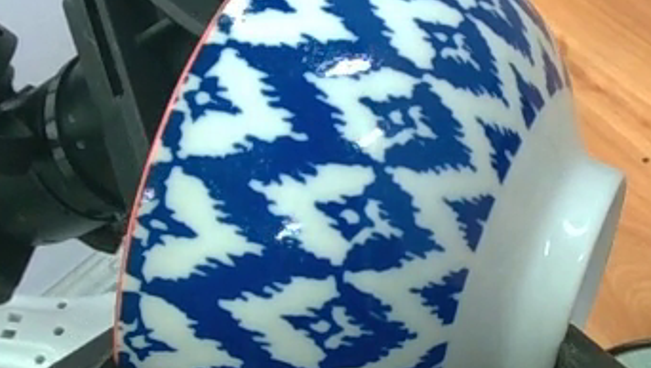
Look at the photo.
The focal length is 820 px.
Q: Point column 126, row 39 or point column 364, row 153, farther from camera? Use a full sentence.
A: Ranking point column 126, row 39 and point column 364, row 153 by depth, the farther comes out as point column 126, row 39.
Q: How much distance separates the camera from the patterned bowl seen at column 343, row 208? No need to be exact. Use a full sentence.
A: The camera is separated from the patterned bowl seen at column 343, row 208 by 0.11 m.
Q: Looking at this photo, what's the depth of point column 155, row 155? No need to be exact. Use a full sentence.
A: Point column 155, row 155 lies at roughly 0.11 m from the camera.
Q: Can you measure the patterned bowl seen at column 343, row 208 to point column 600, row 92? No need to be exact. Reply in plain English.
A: Straight-line distance, the patterned bowl seen at column 343, row 208 to point column 600, row 92: 0.51 m.
